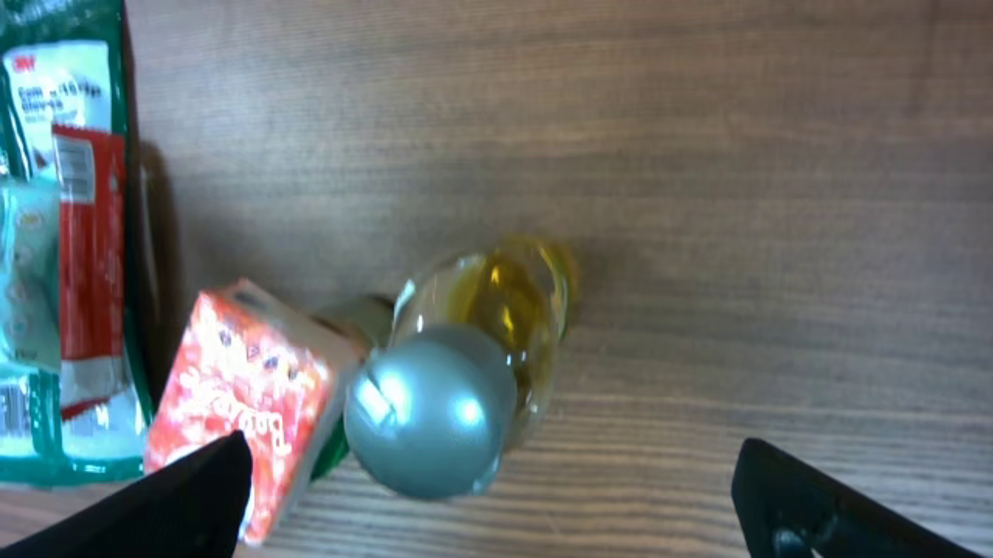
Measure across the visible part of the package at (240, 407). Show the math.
True size ≈ 5.5 cm
Edge pixels: (171, 374), (320, 447)
Size in pixels = √((320 − 171)² + (447 − 374)²) = 166 px
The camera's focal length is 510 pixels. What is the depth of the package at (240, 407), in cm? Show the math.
Depth = focal length × true size / size in pixels = 510 × 5.5 / 166 = 16.9 cm
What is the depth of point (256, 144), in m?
0.27
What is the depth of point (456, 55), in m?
0.25
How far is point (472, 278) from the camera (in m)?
0.13
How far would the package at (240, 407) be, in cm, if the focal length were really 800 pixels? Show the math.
Depth = focal length × true size / size in pixels = 800 × 5.5 / 166 = 26.5 cm
